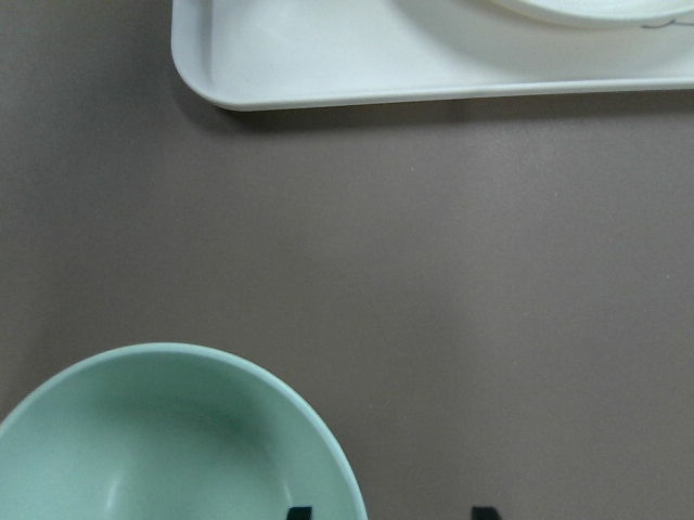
Please report the distance between the lens and pixel [659, 431]. Answer in m. 0.203 m.
Please report the distance between the lens and pixel [372, 391]. Answer in m. 0.211 m.
Please report the distance between the lens and pixel [435, 472]. Answer in m. 0.204 m.
Please report the distance between the lens and pixel [95, 76]. Answer in m. 0.244 m.
